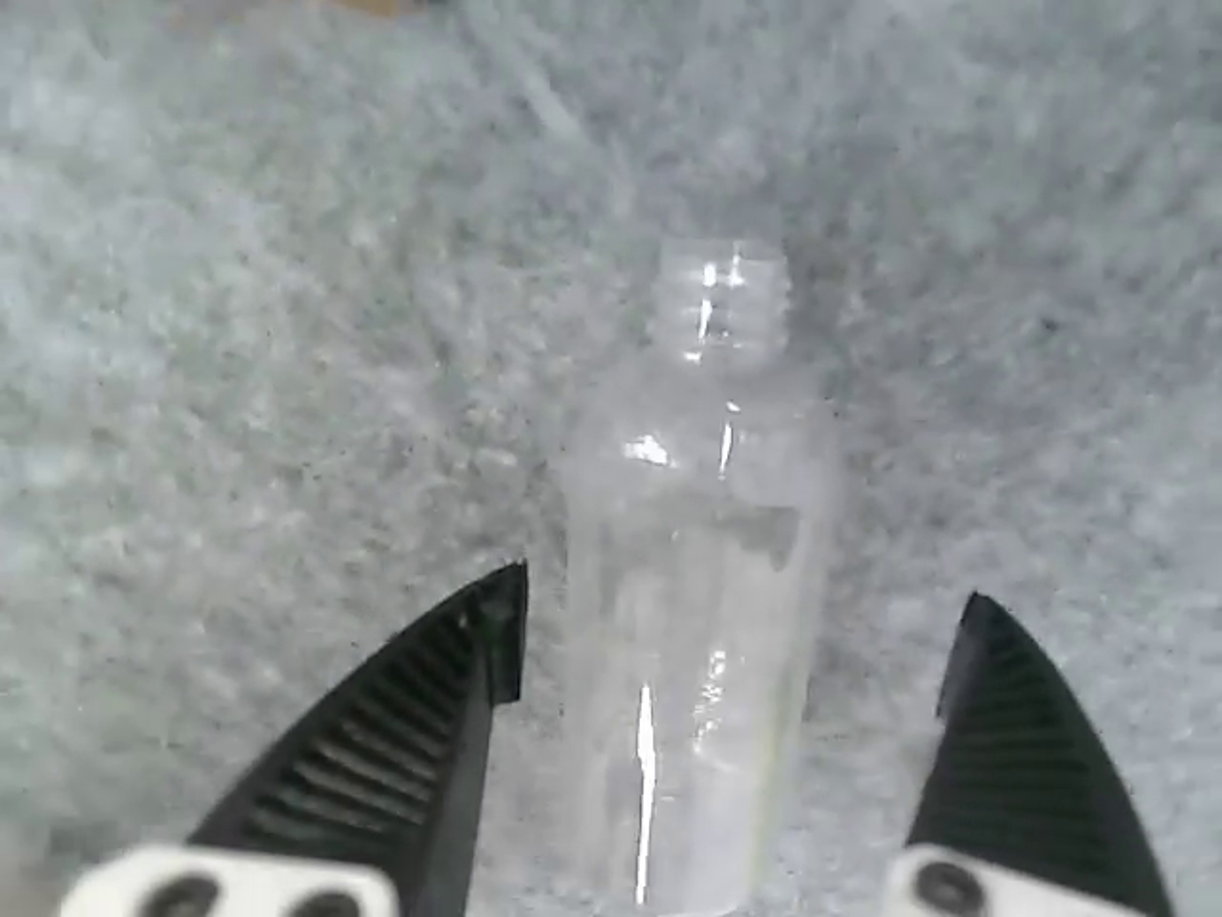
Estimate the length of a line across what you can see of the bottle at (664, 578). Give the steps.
Actual size ≈ 5.0 cm
Opposite edges: (568, 578), (823, 578)
Size in the image = 823 − 568 = 255 px
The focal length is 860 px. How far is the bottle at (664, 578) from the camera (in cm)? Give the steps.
Depth = focal length × actual size / size in the image = 860 × 5.0 / 255 = 16.9 cm
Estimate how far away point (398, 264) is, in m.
0.145
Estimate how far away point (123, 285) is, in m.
0.147
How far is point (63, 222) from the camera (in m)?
0.143
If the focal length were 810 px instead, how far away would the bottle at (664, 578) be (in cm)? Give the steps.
Depth = focal length × actual size / size in the image = 810 × 5.0 / 255 = 15.9 cm
